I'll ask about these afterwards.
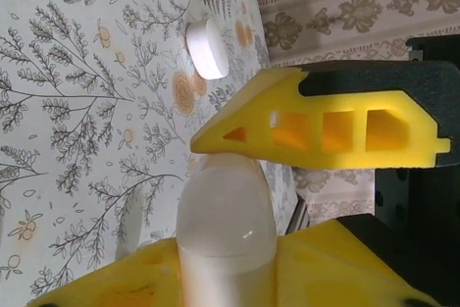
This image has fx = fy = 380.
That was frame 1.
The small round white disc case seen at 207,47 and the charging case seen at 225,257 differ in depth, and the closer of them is the charging case.
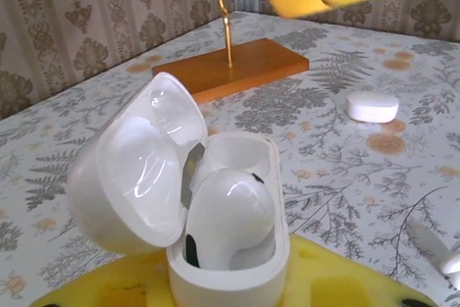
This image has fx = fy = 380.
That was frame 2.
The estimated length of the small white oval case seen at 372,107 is 2.2 inches.
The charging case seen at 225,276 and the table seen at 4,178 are 16.8 inches apart.
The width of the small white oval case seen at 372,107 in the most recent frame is 1.5 inches.
